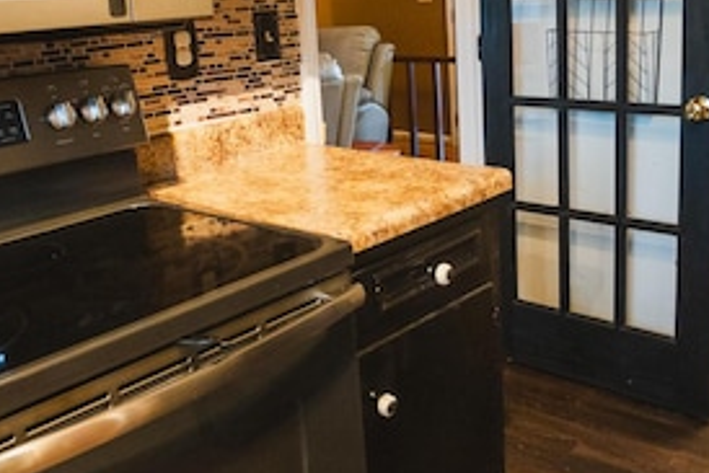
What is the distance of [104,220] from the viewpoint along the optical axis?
1405 millimetres

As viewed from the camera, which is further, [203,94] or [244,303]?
[203,94]

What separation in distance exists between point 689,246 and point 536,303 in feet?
1.82

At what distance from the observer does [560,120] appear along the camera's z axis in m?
2.46

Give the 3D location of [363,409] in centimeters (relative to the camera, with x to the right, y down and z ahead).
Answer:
(1, 29, 140)

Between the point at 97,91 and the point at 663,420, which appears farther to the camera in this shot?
the point at 663,420

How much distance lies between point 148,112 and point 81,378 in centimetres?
86

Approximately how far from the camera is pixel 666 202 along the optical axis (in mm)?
2329

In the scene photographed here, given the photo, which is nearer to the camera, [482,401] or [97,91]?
[97,91]

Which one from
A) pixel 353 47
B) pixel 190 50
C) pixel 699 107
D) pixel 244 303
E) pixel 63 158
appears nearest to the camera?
pixel 244 303

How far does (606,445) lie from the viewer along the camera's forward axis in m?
2.29

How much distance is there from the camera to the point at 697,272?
2275mm

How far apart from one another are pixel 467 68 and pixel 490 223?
119cm

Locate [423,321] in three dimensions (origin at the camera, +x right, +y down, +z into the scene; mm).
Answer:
(126, 154, 1502)

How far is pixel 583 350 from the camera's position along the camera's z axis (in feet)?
8.47

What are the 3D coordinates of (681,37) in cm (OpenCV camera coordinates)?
(89, -55, 214)

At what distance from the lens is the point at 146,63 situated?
63.5 inches

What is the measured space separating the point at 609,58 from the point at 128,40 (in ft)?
4.71

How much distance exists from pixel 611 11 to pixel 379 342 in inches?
55.4

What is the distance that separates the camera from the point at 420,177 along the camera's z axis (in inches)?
63.2

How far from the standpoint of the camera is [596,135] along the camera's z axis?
2.43m

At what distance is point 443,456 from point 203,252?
0.71 meters

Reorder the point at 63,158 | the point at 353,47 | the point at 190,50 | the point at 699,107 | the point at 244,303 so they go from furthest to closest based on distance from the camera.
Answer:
the point at 353,47, the point at 699,107, the point at 190,50, the point at 63,158, the point at 244,303
